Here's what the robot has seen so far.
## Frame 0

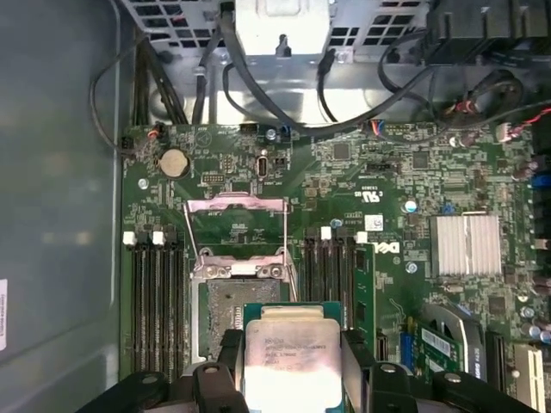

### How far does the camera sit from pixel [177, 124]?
263 mm

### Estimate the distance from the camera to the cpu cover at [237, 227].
249 mm

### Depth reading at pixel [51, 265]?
176 mm

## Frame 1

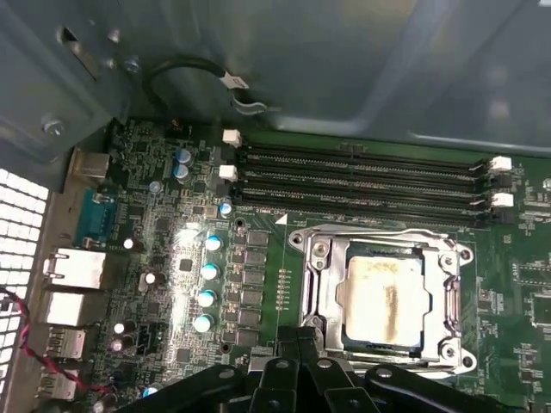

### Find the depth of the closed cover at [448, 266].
181 mm

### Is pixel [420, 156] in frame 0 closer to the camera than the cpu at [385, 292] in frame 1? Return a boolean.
false

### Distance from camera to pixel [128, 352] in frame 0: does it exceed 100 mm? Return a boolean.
true

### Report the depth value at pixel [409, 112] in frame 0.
265 mm

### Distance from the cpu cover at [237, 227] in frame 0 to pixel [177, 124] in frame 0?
93 mm

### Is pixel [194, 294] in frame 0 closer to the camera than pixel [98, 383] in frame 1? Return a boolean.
false

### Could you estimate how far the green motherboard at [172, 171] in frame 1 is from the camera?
195 mm

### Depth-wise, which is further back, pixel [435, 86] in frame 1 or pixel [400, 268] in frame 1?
pixel [400, 268] in frame 1

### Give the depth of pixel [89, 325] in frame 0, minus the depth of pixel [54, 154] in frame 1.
68 mm

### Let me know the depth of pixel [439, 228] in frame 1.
191 mm

